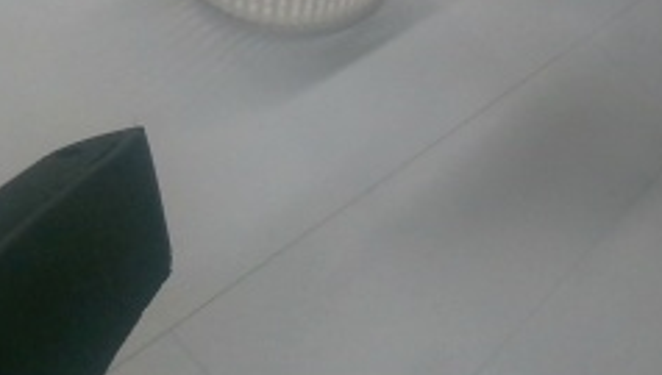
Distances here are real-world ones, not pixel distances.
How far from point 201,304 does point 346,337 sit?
0.188ft

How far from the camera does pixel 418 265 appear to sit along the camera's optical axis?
265 mm

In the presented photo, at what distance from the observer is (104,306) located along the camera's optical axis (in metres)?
0.078

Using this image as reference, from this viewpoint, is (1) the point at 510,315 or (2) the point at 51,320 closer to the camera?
(2) the point at 51,320

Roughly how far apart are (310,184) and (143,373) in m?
0.105

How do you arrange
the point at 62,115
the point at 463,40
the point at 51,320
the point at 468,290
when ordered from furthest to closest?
the point at 463,40 → the point at 62,115 → the point at 468,290 → the point at 51,320

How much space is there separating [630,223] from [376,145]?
5.42 inches

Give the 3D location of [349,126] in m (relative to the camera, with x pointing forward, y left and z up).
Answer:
(0.303, -0.010, 0.030)

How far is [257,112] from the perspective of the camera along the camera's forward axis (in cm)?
30.0

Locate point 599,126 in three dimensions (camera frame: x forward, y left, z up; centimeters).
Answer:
(33.1, -15.5, 3.6)

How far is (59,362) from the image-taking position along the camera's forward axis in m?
0.071

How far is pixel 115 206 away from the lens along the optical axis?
3.16 inches

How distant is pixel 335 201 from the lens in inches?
10.94

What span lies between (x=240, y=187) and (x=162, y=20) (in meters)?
0.108

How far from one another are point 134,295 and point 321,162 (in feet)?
0.682

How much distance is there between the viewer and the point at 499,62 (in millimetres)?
347

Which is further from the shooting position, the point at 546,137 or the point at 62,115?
the point at 546,137

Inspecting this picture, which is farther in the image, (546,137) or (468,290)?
(546,137)

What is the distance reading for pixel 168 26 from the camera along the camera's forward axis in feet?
1.056

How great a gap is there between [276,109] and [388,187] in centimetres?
6.7

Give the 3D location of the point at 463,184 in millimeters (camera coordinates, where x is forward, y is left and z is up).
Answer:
(293, -66, 1)

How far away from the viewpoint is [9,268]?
0.065 m

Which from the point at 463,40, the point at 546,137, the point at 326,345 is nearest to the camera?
the point at 326,345
